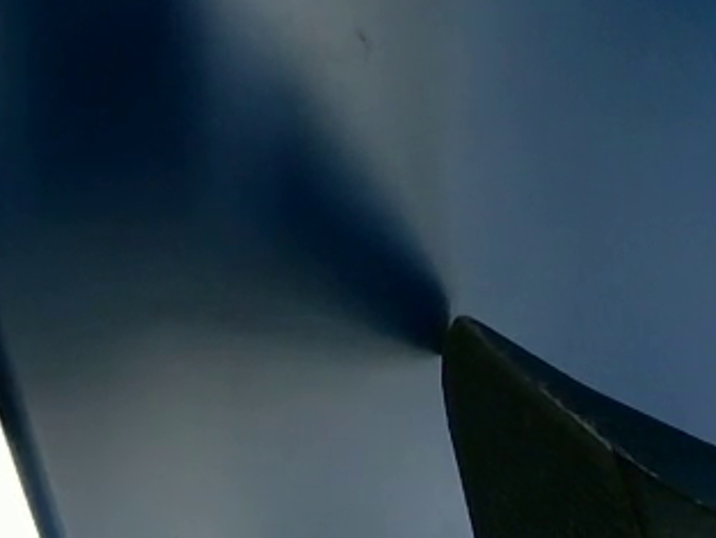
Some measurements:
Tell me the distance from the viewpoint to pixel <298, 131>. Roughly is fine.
12 centimetres

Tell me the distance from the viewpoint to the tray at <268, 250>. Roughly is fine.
13 centimetres

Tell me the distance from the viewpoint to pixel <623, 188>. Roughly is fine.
15 centimetres

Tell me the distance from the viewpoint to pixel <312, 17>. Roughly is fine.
11 centimetres

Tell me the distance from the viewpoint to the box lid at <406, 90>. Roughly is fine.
12 centimetres

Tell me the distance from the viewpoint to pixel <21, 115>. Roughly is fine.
10 centimetres

